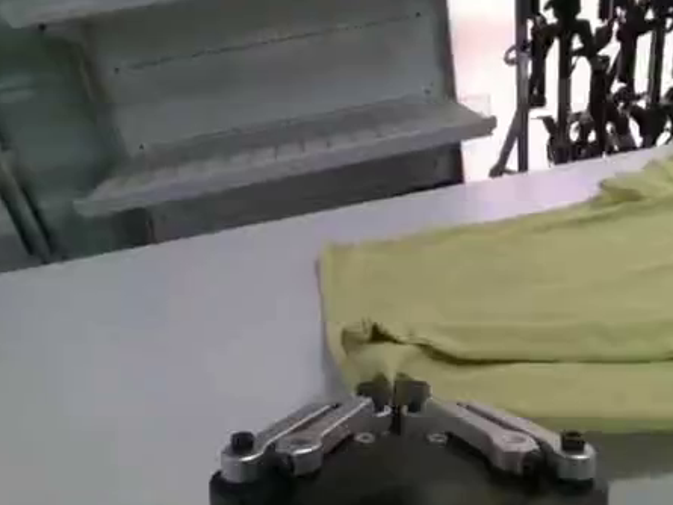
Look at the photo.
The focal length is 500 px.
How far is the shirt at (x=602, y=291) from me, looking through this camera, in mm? 333 mm
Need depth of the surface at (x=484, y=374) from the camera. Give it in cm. 27.4 cm
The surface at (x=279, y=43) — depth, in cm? 129.6 cm
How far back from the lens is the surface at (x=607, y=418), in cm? 22.7 cm
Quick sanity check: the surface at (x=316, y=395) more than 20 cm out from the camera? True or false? true
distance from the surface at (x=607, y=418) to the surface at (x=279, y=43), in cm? 126.2 cm
